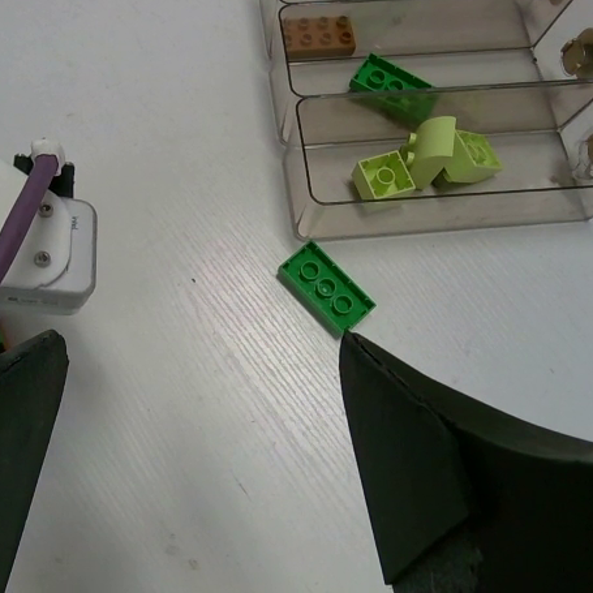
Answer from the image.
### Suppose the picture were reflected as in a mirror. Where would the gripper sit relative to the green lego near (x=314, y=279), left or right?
right

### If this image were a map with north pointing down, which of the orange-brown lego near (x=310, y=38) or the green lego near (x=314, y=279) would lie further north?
the green lego

